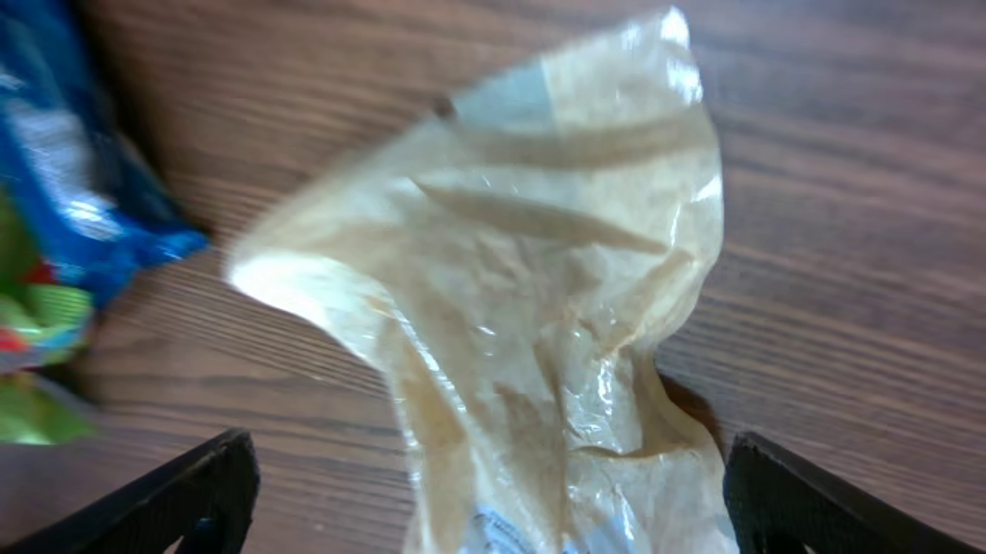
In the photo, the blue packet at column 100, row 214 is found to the left of the gripper.
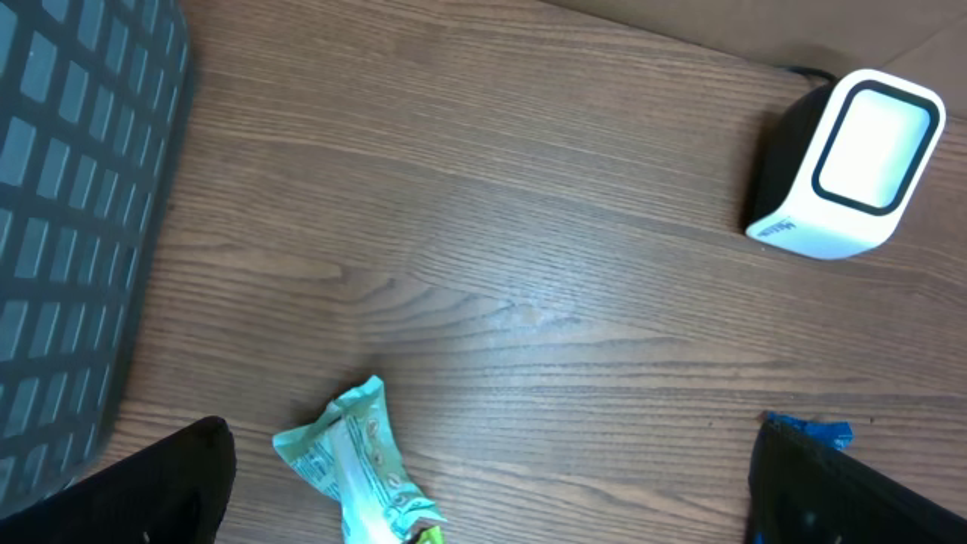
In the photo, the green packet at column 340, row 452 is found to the left of the gripper.
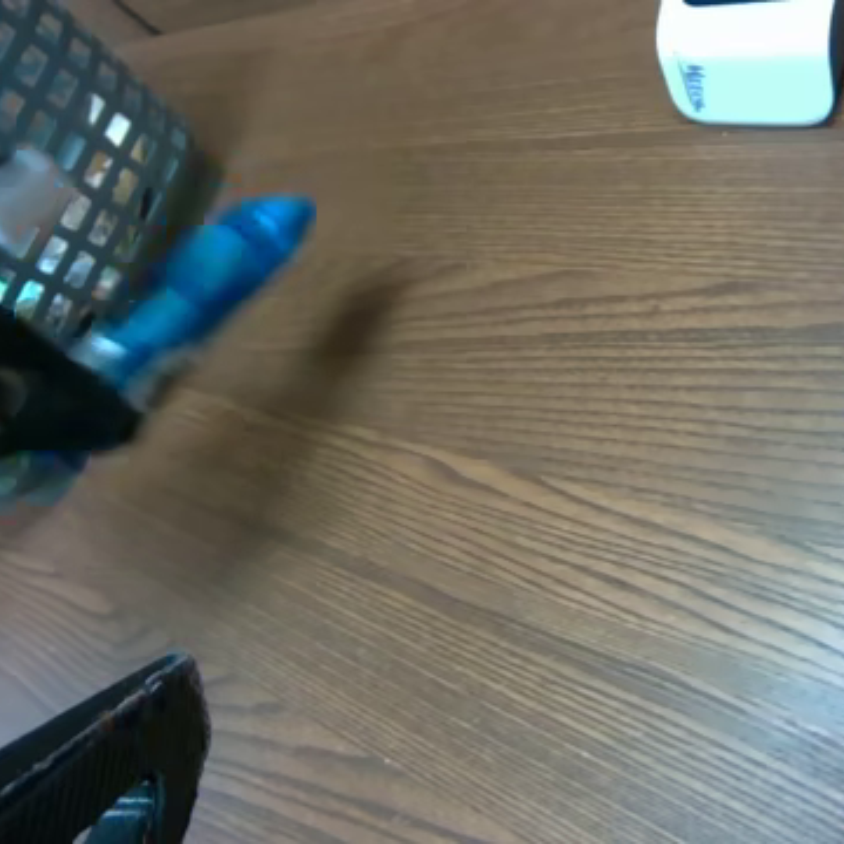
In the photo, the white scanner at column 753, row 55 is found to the right of the gripper.
